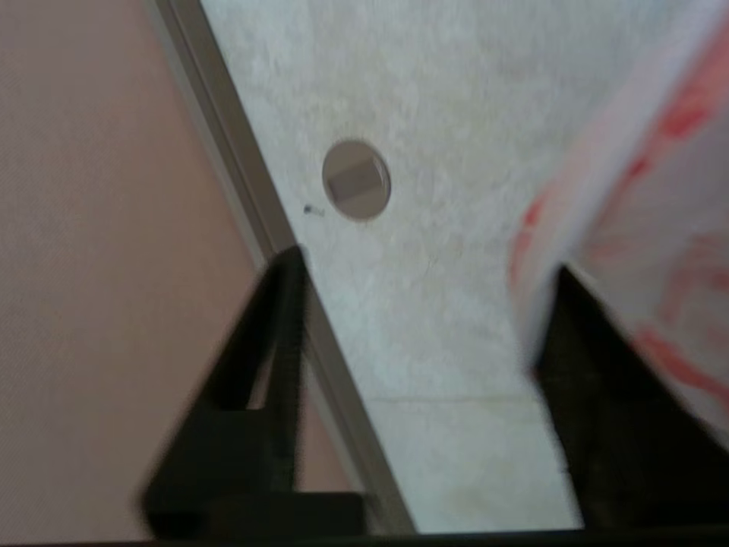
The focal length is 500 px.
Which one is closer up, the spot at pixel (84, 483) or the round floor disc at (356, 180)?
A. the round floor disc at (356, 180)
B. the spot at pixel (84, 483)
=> B
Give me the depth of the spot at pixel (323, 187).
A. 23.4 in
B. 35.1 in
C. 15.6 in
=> C
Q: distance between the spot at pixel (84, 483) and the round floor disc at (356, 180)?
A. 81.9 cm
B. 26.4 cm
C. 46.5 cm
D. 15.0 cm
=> B
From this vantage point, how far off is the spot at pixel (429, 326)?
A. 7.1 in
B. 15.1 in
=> B
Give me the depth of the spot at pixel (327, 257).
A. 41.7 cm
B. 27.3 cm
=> A
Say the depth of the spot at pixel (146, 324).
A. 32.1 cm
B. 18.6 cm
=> A
